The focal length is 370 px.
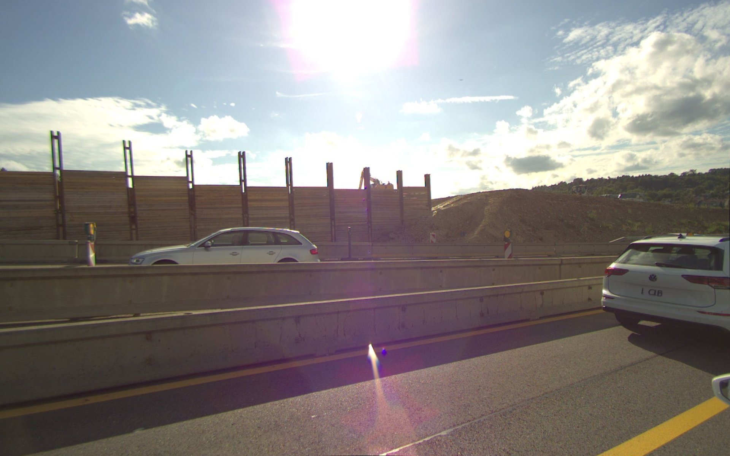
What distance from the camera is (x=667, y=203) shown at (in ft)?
178

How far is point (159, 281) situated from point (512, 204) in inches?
1202

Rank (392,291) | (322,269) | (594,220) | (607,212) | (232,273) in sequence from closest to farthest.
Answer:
(232,273)
(322,269)
(392,291)
(594,220)
(607,212)

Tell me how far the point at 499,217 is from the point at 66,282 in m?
27.7

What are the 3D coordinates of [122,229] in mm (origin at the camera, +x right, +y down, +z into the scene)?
(-13421, -65, 20532)

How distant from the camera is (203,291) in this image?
6.53 metres

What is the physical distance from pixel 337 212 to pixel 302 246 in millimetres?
17667

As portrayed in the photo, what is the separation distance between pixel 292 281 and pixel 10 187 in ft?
63.9

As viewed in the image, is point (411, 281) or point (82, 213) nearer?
point (411, 281)

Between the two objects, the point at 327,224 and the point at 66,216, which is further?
the point at 327,224

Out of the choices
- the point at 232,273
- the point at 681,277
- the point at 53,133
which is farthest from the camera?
the point at 53,133

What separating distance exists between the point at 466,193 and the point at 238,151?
70.9ft

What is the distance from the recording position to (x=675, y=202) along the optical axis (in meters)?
55.7

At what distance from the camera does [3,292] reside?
5.45 metres

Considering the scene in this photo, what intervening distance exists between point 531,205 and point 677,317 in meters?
30.6

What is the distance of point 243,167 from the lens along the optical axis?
78.3ft

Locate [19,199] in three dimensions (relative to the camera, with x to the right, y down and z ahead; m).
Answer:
(-16.99, -1.47, 18.25)

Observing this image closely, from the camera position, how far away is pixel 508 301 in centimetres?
620

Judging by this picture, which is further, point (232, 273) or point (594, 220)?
point (594, 220)

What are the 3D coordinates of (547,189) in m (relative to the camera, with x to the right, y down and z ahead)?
(19.05, -4.23, 39.61)

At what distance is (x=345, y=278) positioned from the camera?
7.56 meters

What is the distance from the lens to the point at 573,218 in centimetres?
3389

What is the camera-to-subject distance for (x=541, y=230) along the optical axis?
1155 inches
